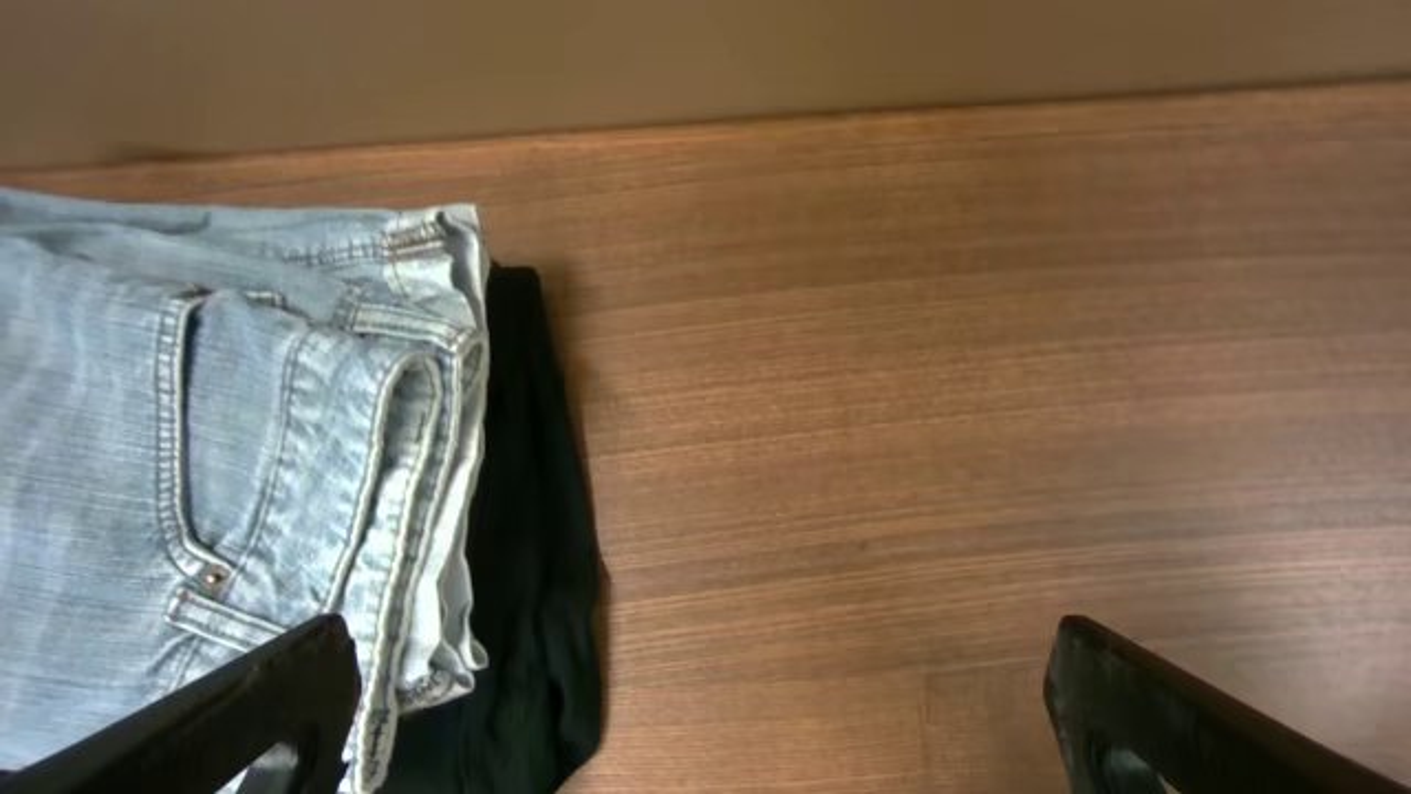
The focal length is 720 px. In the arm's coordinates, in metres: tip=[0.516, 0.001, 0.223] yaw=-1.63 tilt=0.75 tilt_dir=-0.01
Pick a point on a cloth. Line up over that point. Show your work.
Cloth: at (501, 742)
Going straight down, the gripper lands at: (728, 627)
Error right in the picture: about -0.089 m
Error up in the picture: about -0.043 m
Picture right, in the arm's axes = (cos(yaw), sin(yaw)) = (cos(-1.63), sin(-1.63)) = (-0.059, -0.998)
Picture up, in the arm's axes = (-sin(yaw), cos(yaw)) = (0.998, -0.059)
Move = error right * picture right + error up * picture up = -0.089 * (-0.059, -0.998) + (-0.043) * (0.998, -0.059) = (-0.038, 0.091) m
New position = tip + move = (0.516, 0.001) + (-0.038, 0.091) = (0.478, 0.092) m
Length of the move = sqrt((-0.038)^2 + 0.091^2) = 0.099 m
Lined up before the move (within 0.02 m)? 0.099 >= 0.02, so no
